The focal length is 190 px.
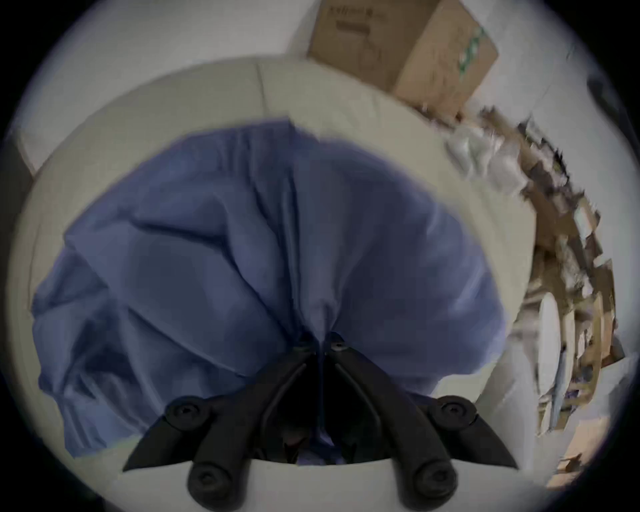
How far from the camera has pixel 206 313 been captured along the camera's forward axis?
0.124 metres

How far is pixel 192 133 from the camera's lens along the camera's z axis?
159 mm

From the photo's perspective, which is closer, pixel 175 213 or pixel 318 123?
pixel 175 213

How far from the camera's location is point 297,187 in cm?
15.6

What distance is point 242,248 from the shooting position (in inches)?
5.47

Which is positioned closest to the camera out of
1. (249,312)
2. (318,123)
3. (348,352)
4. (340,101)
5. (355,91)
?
(348,352)

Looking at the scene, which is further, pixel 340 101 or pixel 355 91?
pixel 355 91

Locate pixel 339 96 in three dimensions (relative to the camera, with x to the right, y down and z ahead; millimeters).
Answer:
(35, -290, 261)

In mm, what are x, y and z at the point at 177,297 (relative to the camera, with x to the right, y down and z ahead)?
(-115, 33, 123)

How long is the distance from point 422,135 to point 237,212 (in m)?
0.340

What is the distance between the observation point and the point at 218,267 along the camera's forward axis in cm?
13.5

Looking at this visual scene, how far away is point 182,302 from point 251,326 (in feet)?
0.204

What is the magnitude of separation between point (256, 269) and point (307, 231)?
0.048 m

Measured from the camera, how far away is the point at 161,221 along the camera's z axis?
0.446 ft

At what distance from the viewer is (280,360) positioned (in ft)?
0.260

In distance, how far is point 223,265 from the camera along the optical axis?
0.137 m

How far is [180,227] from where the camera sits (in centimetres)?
14.4

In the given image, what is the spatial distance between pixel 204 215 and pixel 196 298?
0.241 ft

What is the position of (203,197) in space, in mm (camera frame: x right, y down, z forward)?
(-105, -54, 145)

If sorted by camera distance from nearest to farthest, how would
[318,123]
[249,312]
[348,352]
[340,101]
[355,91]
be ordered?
[348,352] → [249,312] → [318,123] → [340,101] → [355,91]

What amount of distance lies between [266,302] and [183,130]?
0.228 metres

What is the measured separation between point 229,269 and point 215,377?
3.36 inches

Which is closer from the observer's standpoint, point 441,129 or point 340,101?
point 340,101
